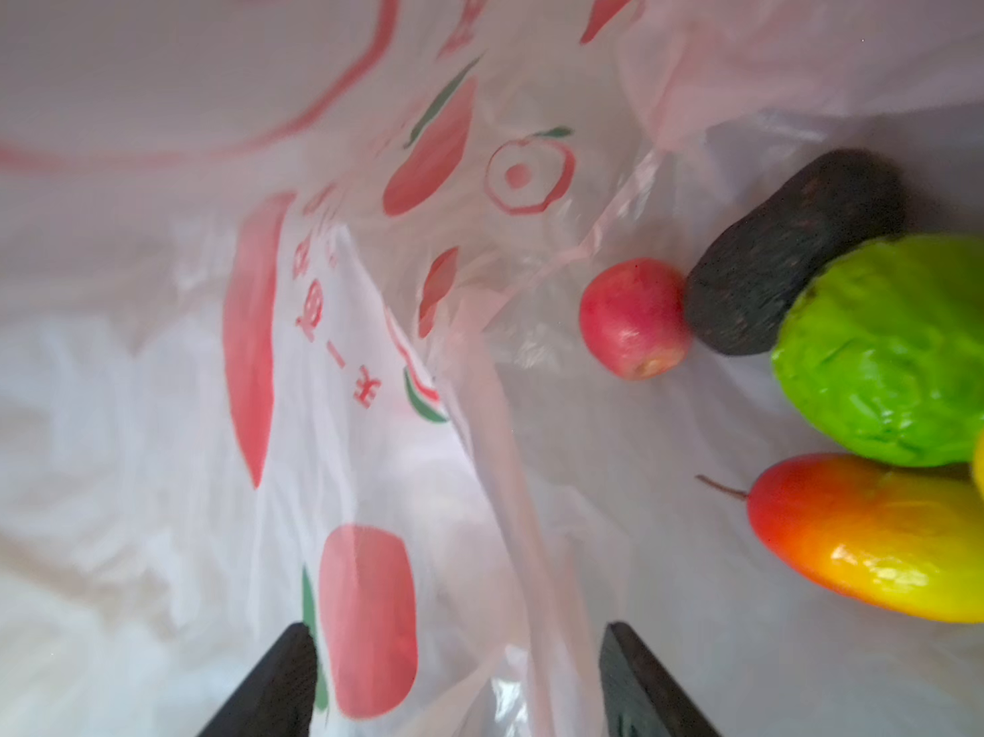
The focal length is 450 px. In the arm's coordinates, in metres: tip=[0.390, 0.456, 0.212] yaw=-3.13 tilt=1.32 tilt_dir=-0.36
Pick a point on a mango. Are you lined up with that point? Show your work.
Mango: at (887, 533)
Where the gripper would land if it went straight down: (941, 552)
Offset right in the image ≈ -0.012 m
Offset up in the image ≈ 0.001 m
Image right, in the arm's axes = (cos(yaw), sin(yaw)) = (cos(-3.13), sin(-3.13)) = (-1.000, -0.012)
Image up, in the arm's axes = (-sin(yaw), cos(yaw)) = (0.012, -1.000)
Move = offset right × image right + offset up × image up = -0.012 × (-1.000, -0.012) + 0.001 × (0.012, -1.000) = (0.012, -0.001) m
Target = tip + move = (0.390, 0.456) + (0.012, -0.001) = (0.402, 0.455) m
Distance to move = √(0.012² + (-0.001)²) = 0.012 m
Lined up (within 0.02 m)? 0.012 < 0.02, so yes
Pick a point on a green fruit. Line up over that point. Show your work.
Green fruit: at (905, 336)
Where the gripper would land if it went straight down: (941, 552)
Offset right in the image ≈ -0.005 m
Offset up in the image ≈ 0.060 m
Image right, in the arm's axes = (cos(yaw), sin(yaw)) = (cos(-3.13), sin(-3.13)) = (-1.000, -0.012)
Image up, in the arm's axes = (-sin(yaw), cos(yaw)) = (0.012, -1.000)
Move = offset right × image right + offset up × image up = -0.005 × (-1.000, -0.012) + 0.060 × (0.012, -1.000) = (0.006, -0.060) m
Target = tip + move = (0.390, 0.456) + (0.006, -0.060) = (0.396, 0.396) m
Distance to move = √(0.006² + (-0.060)²) = 0.060 m
Lined up before moving (within 0.02 m)? 0.060 ≥ 0.02, so no
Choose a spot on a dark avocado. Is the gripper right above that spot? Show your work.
Dark avocado: at (838, 205)
Where the gripper would land if it went straight down: (941, 552)
Offset right in the image ≈ -0.035 m
Offset up in the image ≈ 0.102 m
Image right, in the arm's axes = (cos(yaw), sin(yaw)) = (cos(-3.13), sin(-3.13)) = (-1.000, -0.012)
Image up, in the arm's axes = (-sin(yaw), cos(yaw)) = (0.012, -1.000)
Move = offset right × image right + offset up × image up = -0.035 × (-1.000, -0.012) + 0.102 × (0.012, -1.000) = (0.036, -0.102) m
Target = tip + move = (0.390, 0.456) + (0.036, -0.102) = (0.426, 0.354) m
Distance to move = √(0.036² + (-0.102)²) = 0.108 m
Lined up (within 0.02 m)? 0.108 ≥ 0.02, so no
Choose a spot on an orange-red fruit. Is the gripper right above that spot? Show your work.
Orange-red fruit: at (637, 336)
Where the gripper would land if it went straight down: (941, 552)
Offset right in the image ≈ -0.115 m
Offset up in the image ≈ 0.060 m
Image right, in the arm's axes = (cos(yaw), sin(yaw)) = (cos(-3.13), sin(-3.13)) = (-1.000, -0.012)
Image up, in the arm's axes = (-sin(yaw), cos(yaw)) = (0.012, -1.000)
Move = offset right × image right + offset up × image up = -0.115 × (-1.000, -0.012) + 0.060 × (0.012, -1.000) = (0.116, -0.059) m
Target = tip + move = (0.390, 0.456) + (0.116, -0.059) = (0.506, 0.397) m
Distance to move = √(0.116² + (-0.059)²) = 0.130 m
Lined up (within 0.02 m)? 0.130 ≥ 0.02, so no
